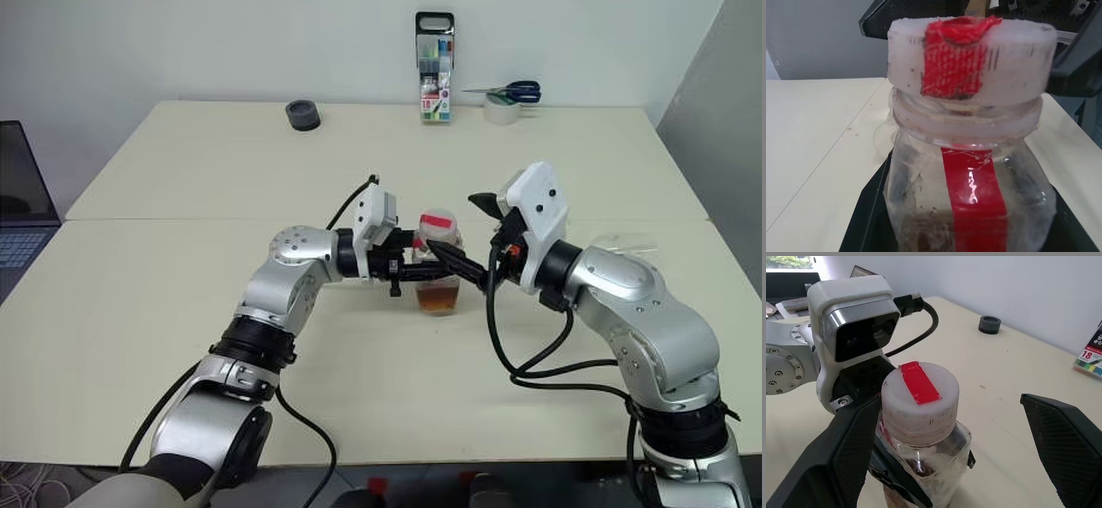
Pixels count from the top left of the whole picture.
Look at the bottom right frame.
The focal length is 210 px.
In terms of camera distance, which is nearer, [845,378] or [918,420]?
[918,420]

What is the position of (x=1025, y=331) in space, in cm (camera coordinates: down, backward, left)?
(-17.2, -68.5, -31.2)

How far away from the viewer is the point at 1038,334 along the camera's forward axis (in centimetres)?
65.6

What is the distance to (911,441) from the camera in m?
0.108

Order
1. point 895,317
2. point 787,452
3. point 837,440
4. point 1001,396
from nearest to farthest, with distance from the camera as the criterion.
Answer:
point 837,440 < point 895,317 < point 787,452 < point 1001,396

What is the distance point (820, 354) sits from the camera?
0.149 metres

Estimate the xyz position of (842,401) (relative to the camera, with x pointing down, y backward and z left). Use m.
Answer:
(0.014, -0.154, 0.066)

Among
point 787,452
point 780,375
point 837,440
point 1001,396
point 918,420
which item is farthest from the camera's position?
point 1001,396

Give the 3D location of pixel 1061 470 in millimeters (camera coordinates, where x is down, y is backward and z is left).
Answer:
(31, -72, -46)

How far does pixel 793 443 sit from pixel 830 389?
17.5cm

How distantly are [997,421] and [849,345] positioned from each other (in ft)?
0.945

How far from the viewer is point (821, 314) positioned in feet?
0.369

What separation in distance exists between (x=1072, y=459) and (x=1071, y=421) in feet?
0.041

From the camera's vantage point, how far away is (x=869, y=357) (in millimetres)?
173

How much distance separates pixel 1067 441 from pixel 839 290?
12.8cm

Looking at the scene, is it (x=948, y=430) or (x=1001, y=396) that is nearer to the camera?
(x=948, y=430)

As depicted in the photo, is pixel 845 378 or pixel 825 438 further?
pixel 845 378

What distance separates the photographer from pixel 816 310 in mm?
111

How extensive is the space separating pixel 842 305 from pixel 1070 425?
0.389 ft

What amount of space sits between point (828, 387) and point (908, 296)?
0.316 feet

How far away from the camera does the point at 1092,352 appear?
49.2cm

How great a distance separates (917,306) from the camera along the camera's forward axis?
150mm

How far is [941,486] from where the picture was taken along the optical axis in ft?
0.407
